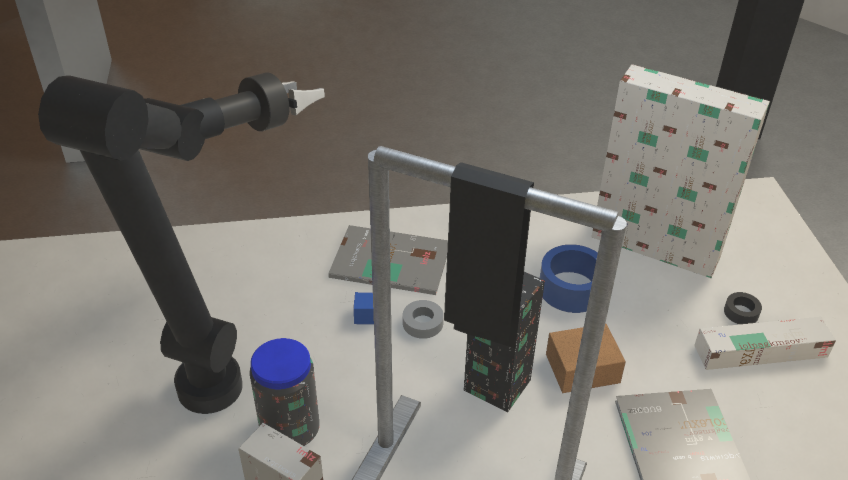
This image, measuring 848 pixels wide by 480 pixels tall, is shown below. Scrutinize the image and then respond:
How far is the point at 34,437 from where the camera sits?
1.196 m

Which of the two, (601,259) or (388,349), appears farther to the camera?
(388,349)

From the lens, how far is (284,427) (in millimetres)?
1146

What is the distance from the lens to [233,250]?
57.96 inches

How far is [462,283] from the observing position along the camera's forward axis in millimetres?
913

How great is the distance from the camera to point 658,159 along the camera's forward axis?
135.1cm

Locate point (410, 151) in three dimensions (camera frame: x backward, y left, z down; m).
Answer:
(-2.714, 0.041, -0.266)

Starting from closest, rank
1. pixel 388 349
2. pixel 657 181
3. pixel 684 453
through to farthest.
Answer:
pixel 388 349
pixel 684 453
pixel 657 181

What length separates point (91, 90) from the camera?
84.6 centimetres

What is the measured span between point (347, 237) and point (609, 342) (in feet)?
1.529

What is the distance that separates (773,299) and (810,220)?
1.223 meters

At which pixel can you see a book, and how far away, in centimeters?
(407, 260), 144.5 centimeters

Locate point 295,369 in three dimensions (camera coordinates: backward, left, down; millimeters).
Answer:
(-1107, 157, 159)

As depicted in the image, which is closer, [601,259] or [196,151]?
[601,259]

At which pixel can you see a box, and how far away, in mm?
(764, 343), 1284 mm

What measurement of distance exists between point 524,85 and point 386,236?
2.155 metres

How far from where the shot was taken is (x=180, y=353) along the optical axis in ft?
3.823

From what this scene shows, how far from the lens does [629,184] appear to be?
4.607ft

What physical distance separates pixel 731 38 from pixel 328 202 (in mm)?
1256
